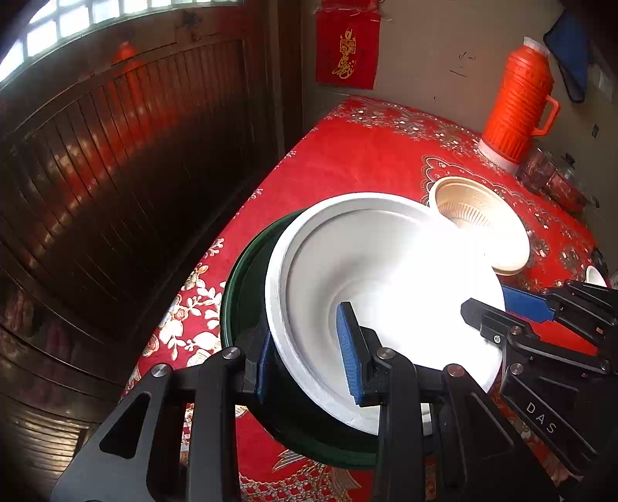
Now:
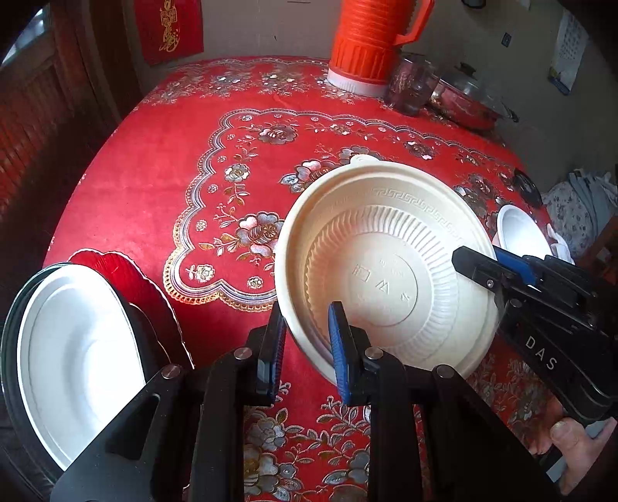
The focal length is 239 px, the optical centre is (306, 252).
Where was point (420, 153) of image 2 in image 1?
[542, 223]
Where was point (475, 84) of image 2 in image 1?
[573, 172]
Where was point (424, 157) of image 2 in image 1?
[544, 227]
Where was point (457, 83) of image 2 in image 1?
[560, 169]
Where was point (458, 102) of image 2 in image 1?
[562, 187]
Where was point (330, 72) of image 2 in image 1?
[483, 144]
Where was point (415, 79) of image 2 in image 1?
[540, 165]
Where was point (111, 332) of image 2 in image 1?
[459, 267]
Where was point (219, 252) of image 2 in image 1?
hidden
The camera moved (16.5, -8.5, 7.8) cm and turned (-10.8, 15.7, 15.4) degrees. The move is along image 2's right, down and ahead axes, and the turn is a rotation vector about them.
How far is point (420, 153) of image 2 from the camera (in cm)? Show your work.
Same point in image 1: (542, 223)
Lens distortion: too large to triangulate
Estimated depth ≈ 28.7 cm
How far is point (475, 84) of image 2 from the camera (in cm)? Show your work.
Same point in image 1: (573, 172)
Lens distortion: too large to triangulate
Estimated depth ≈ 35.5 cm
